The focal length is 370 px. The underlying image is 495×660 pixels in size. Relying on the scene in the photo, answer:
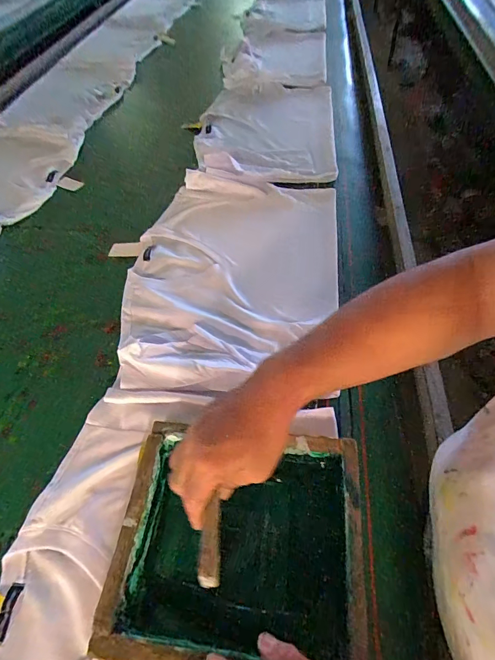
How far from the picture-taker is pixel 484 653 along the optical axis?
0.882 feet

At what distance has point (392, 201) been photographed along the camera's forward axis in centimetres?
82.5

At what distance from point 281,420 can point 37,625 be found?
35.3cm

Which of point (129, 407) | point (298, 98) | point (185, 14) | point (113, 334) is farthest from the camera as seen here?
point (185, 14)

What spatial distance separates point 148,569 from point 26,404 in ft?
1.038

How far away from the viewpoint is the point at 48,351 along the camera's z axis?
61.1 centimetres

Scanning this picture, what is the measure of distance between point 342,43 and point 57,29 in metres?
1.098

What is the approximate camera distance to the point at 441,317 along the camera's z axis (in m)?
0.347

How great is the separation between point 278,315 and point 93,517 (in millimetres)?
391

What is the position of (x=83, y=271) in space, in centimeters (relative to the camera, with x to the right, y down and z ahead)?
(-32.2, -11.5, 72.1)

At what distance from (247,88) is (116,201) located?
62.0 centimetres

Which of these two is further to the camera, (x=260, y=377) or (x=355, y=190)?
(x=355, y=190)

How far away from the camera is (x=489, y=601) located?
270 millimetres

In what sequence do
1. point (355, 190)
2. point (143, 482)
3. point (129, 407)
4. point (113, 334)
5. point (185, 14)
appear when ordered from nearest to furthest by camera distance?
point (143, 482), point (129, 407), point (113, 334), point (355, 190), point (185, 14)

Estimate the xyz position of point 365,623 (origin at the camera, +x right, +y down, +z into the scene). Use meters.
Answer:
(0.114, 0.282, 0.353)

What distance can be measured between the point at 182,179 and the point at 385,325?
0.668 m

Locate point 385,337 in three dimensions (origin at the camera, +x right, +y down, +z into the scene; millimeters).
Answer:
(132, 8, 352)

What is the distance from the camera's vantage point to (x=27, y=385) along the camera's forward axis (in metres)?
0.579

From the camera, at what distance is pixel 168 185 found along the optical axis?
865mm

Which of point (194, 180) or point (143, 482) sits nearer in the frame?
point (143, 482)

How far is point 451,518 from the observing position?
0.329 metres

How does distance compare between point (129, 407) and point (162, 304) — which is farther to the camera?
point (162, 304)

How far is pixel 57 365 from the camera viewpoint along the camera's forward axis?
599 millimetres
